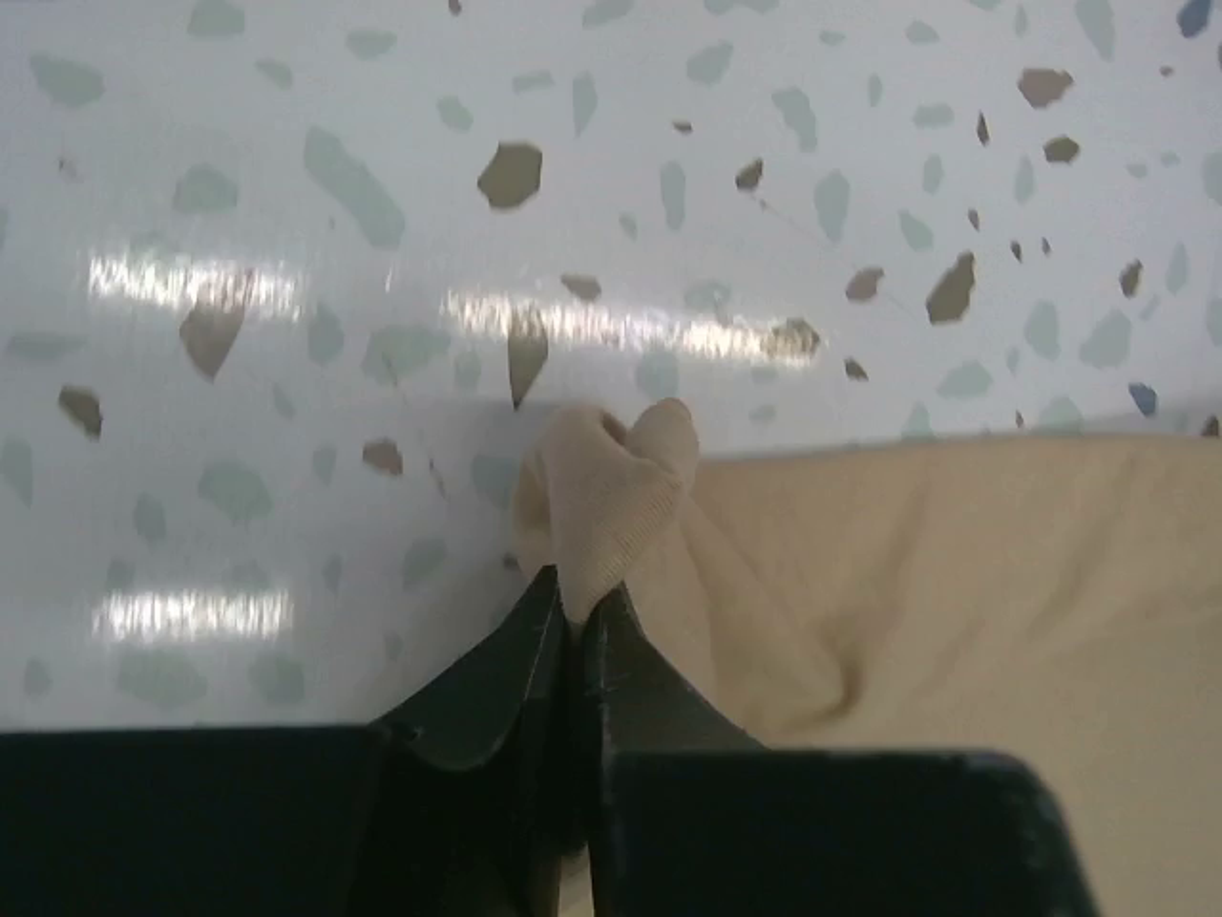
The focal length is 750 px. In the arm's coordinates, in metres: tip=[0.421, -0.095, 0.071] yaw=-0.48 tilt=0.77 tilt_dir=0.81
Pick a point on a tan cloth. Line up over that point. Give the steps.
Tan cloth: at (995, 593)
Going straight down, the gripper lands at: (541, 539)
Error right in the picture ≈ 0.152 m
Error up in the picture ≈ -0.028 m
Picture right, in the arm's axes = (cos(yaw), sin(yaw)) = (cos(-0.48), sin(-0.48)) = (0.887, -0.462)
Picture up, in the arm's axes = (-sin(yaw), cos(yaw)) = (0.462, 0.887)
Move = error right · picture right + error up · picture up = 0.152 · (0.887, -0.462) + (-0.028) · (0.462, 0.887) = (0.122, -0.095) m
Goal = tip + move = (0.421, -0.095) + (0.122, -0.095) = (0.543, -0.190) m
Distance to move = √(0.122² + (-0.095)²) = 0.155 m
Lined up to begin with (within 0.02 m)? 0.155 ≥ 0.02, so no
